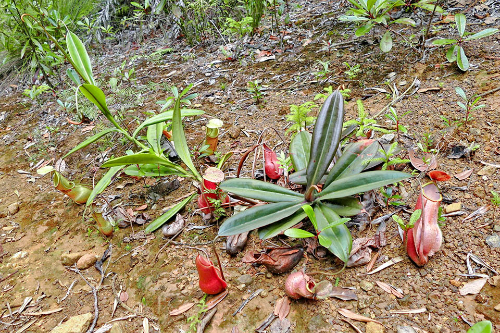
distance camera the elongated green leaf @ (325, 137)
22.2 in

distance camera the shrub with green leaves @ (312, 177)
22.3 in

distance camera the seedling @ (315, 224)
19.8 in

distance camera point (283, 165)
25.3 in

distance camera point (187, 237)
25.3 in

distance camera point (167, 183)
30.4 in

